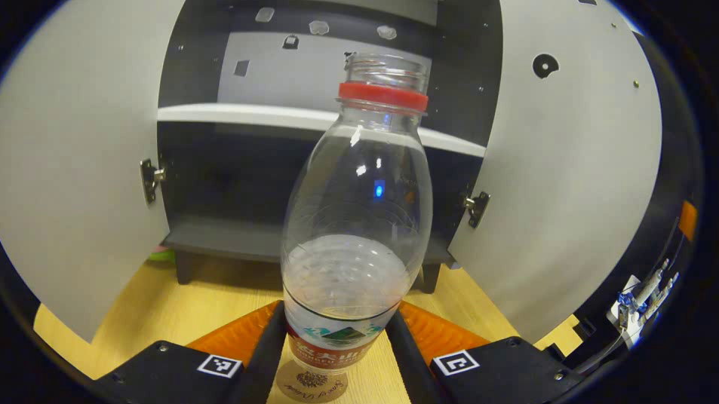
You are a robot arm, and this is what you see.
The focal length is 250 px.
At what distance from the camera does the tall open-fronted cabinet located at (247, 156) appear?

45.8 centimeters

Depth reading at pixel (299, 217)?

8.6 centimeters

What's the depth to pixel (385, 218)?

7.9 centimeters

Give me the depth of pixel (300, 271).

8.7 centimeters

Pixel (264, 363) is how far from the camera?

7.6 centimeters

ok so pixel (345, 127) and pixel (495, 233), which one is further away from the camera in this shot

pixel (495, 233)

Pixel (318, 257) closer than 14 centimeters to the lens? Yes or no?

yes

